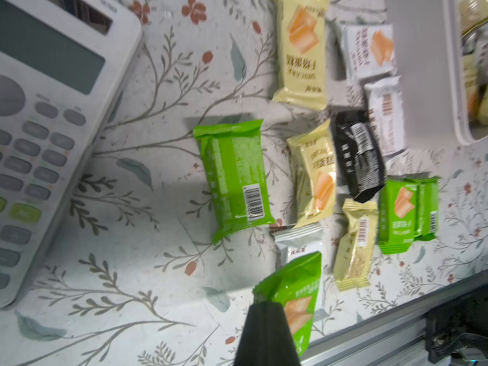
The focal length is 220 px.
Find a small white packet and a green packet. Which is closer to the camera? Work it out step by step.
Small white packet: pixel (383, 94), depth ≈ 21.9 cm
Green packet: pixel (232, 154), depth ≈ 15.8 cm
Depths: 15.8 < 21.9
Closer: green packet
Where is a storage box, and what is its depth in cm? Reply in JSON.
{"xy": [426, 20], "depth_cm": 20.7}
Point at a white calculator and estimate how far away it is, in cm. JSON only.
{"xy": [46, 55], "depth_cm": 11.3}
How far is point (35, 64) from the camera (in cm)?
11.1
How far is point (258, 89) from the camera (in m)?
0.178
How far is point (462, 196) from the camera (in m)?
0.326
